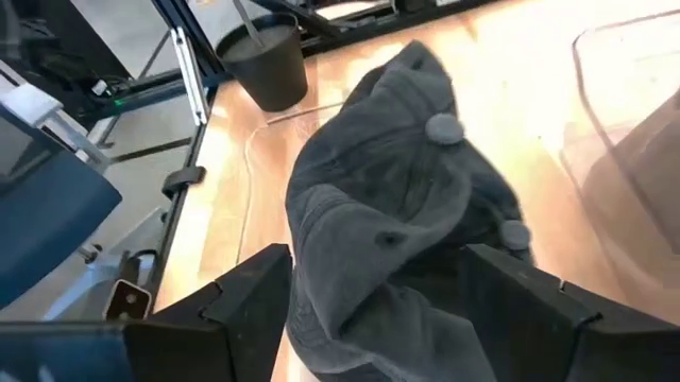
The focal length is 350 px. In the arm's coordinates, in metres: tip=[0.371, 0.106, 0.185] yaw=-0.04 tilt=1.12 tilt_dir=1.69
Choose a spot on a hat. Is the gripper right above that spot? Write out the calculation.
Hat: pixel (397, 190)
Going straight down, the gripper lands at: (384, 267)
Offset right in the image ≈ 0.005 m
Offset up in the image ≈ 0.052 m
Image right, in the arm's axes = (cos(yaw), sin(yaw)) = (cos(-0.04), sin(-0.04)) = (0.999, -0.040)
Image up, in the arm's axes = (-sin(yaw), cos(yaw)) = (0.040, 0.999)
Move = offset right × image right + offset up × image up = 0.005 × (0.999, -0.040) + 0.052 × (0.040, 0.999) = (0.007, 0.052) m
Goal = tip + move = (0.371, 0.106) + (0.007, 0.052) = (0.378, 0.158) m
Length of the move = √(0.007² + 0.052²) = 0.052 m
Lined up (within 0.02 m)? 0.052 ≥ 0.02, so no
